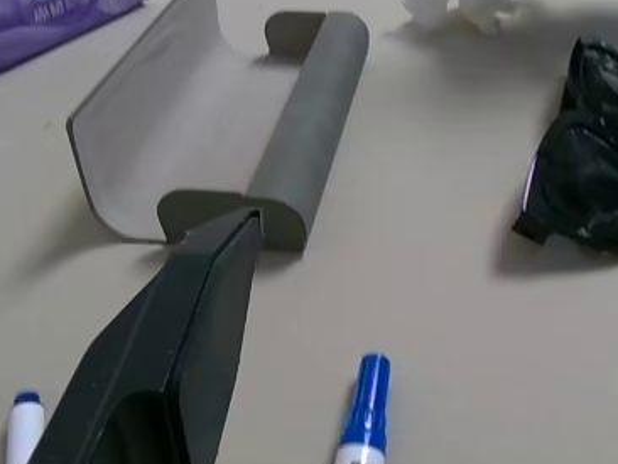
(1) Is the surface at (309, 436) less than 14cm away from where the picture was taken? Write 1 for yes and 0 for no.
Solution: 0
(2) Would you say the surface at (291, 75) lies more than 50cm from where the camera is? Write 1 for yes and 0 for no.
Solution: 0
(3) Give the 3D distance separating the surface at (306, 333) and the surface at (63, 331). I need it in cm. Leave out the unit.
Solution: 8.9
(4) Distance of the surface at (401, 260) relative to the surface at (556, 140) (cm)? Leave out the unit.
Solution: 8.2
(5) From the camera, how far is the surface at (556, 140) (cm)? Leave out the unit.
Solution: 26.4
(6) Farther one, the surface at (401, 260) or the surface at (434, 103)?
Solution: surface at (434, 103)
